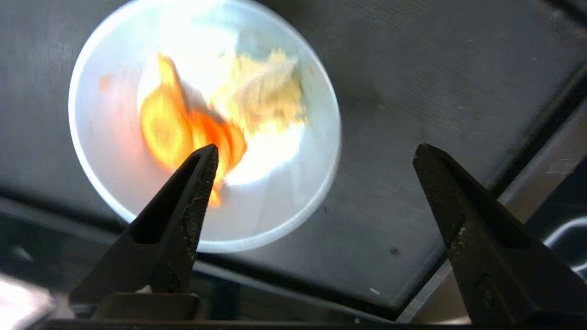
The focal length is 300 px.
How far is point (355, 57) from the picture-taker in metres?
0.17

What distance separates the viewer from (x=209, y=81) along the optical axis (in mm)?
163

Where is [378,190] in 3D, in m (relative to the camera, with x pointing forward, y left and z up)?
(0.209, -0.060, -0.017)

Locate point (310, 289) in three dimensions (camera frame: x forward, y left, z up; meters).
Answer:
(0.244, -0.013, -0.102)

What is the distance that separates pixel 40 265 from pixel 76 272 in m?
0.02

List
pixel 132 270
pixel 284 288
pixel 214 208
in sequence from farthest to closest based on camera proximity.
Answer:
1. pixel 284 288
2. pixel 214 208
3. pixel 132 270

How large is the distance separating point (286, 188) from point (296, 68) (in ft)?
0.23

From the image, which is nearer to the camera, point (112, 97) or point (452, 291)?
point (112, 97)

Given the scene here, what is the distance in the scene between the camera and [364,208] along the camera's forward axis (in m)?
0.21

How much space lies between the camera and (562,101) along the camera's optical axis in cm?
19.1

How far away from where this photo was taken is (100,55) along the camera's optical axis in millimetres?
131

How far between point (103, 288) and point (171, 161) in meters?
0.11

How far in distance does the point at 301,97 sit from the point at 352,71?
0.04 metres

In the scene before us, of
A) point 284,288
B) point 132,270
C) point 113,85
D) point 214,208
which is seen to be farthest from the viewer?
point 284,288

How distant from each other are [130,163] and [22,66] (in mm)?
83

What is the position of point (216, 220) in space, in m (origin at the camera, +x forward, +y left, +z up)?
(0.177, 0.047, -0.033)

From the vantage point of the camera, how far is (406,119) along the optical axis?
190 mm

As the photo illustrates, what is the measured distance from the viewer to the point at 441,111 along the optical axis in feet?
0.62

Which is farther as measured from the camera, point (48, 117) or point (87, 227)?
point (87, 227)

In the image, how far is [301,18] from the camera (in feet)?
0.53

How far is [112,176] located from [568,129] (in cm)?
28.5

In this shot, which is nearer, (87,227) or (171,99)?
(171,99)

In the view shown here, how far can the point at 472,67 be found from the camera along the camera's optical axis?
179 millimetres
